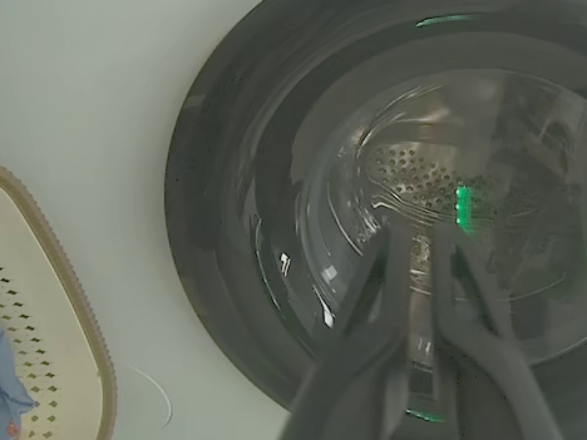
| the surface at (164,53) ↔ the surface at (212,52) distance | 2.2in |
| further back: the surface at (532,270) or the surface at (479,82) | the surface at (532,270) |
| camera-to-surface at (18,138) distance | 22.3in |
| the surface at (212,52) observed depth | 17.7in |
| depth at the surface at (164,53) | 19.2in |
| depth at the surface at (533,207) | 20.5in |
| the surface at (384,141) camera distance | 20.5in |
